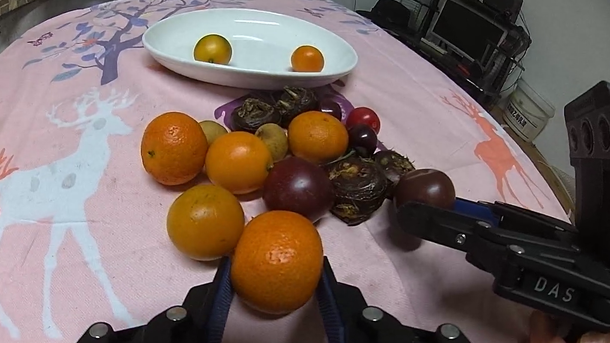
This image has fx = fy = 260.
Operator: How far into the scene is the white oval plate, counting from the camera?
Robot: 0.324 m
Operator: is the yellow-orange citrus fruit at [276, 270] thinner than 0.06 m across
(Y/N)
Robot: Y
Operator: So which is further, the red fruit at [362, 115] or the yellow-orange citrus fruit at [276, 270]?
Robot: the red fruit
